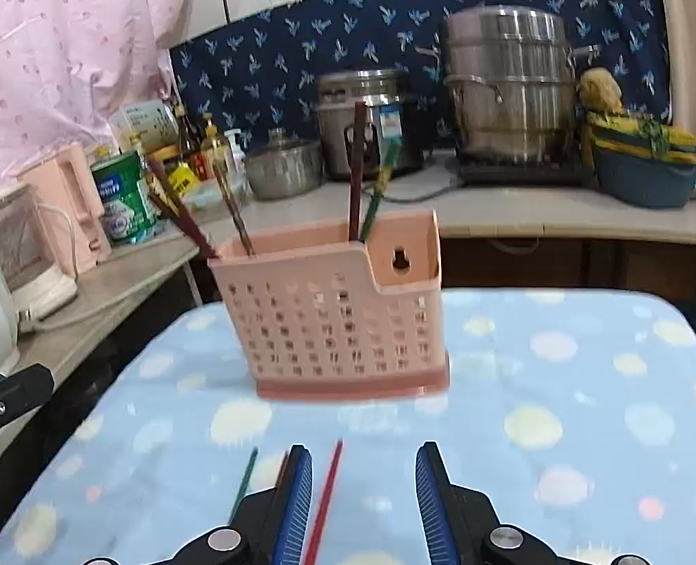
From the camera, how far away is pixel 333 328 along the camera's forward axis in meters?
0.344

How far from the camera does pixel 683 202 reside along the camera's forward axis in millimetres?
622

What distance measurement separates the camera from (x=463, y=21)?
696 millimetres

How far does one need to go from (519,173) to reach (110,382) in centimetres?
83.5

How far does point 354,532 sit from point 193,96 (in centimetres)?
135.3

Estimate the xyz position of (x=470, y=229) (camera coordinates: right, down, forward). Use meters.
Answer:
(0.185, -0.084, 0.634)

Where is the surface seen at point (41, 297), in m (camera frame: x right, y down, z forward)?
(-0.504, 0.001, 0.573)

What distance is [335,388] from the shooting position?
0.373m

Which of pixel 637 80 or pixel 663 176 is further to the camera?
pixel 637 80

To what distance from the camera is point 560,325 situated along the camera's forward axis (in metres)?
0.413

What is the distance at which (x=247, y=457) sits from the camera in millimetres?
328

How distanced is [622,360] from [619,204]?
46.2 centimetres

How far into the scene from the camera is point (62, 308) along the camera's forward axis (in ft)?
1.894

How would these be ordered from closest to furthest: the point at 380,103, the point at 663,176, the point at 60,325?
the point at 60,325
the point at 663,176
the point at 380,103

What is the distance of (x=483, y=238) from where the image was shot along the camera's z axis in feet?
2.311

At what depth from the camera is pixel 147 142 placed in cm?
109.8

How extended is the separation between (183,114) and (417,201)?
0.752 meters

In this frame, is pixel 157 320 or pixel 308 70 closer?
pixel 157 320

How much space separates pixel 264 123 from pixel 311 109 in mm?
164

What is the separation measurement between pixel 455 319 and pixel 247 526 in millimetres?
408

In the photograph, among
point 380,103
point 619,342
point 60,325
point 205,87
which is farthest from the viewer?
point 205,87

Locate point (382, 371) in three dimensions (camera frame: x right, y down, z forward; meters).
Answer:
(0.030, 0.076, 0.358)

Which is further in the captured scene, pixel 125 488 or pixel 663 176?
pixel 663 176
